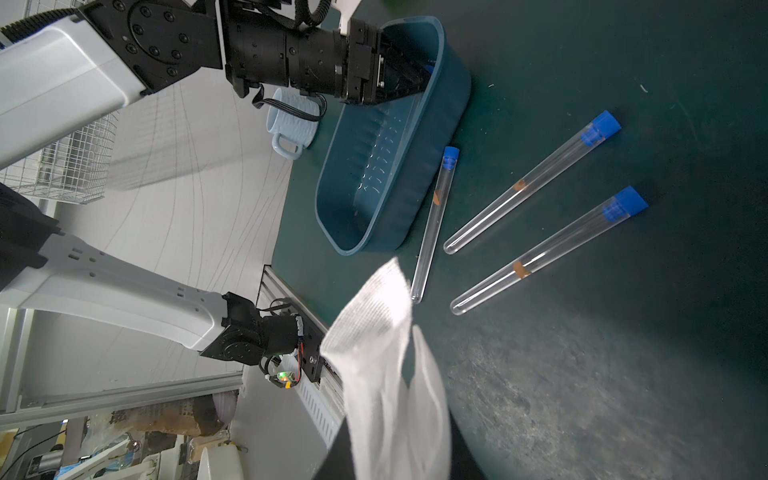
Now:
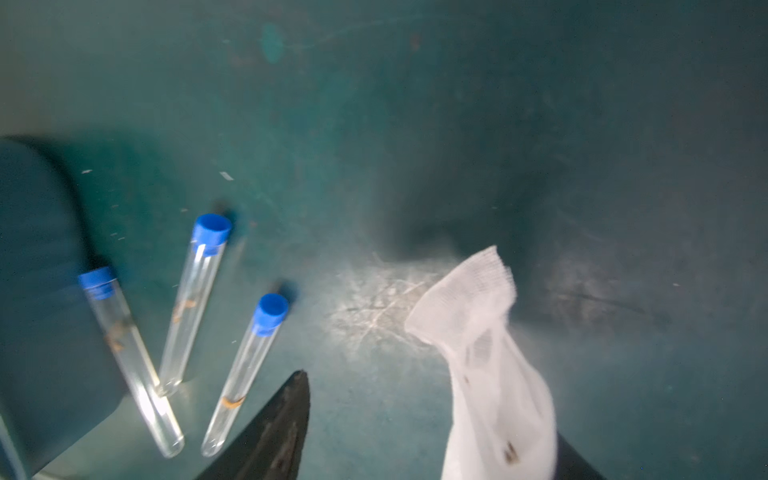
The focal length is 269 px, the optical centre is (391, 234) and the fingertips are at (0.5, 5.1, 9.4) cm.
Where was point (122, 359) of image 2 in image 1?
[433, 212]
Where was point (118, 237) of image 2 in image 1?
[483, 132]
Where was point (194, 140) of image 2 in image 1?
[622, 61]
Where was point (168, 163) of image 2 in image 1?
[577, 79]
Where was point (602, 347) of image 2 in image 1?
out of view
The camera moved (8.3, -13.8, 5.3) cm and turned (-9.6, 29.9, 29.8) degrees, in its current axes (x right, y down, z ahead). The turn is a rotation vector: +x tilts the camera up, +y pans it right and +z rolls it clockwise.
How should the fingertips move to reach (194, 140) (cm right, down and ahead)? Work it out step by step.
Match in image 1: (622, 61)
Lens distortion: small
Corrected for the turn = (622, 61) rotated by (9.6, -29.9, -29.8) degrees = (351, -27)
Shift in y = -27 - 140 = -167 px
Pixels from centre = -27 - 234 = -261 px
Depth = (focal length × move down - pixels from centre × move ahead) / shift = (269 × (-13.8) - (-261) × 5.3) / (-167) = (-3712.2 - (-1383.3)) / (-167) = -2328.9 / (-167) = 13.9 cm
Right of the camera ≈ -10.2 cm
Down from the camera ≈ -4.6 cm
From the fingertips = (right, down, depth) - fingertips = (-10.2, -4.6, 13.9) - (0.5, 5.1, 9.4) = (-10.7, -9.7, 4.5) cm
Between the fingers? no
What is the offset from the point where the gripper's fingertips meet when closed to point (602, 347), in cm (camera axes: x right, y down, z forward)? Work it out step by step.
Match in image 1: out of view, so can't triangulate
Depth ≈ 10.9 cm
Right of the camera ≈ 8.5 cm
Down from the camera ≈ 4.3 cm
From the fingertips = (right, down, depth) - fingertips = (8.5, 4.3, 10.9) - (0.5, 5.1, 9.4) = (8.0, -0.8, 1.5) cm
Between the fingers? no
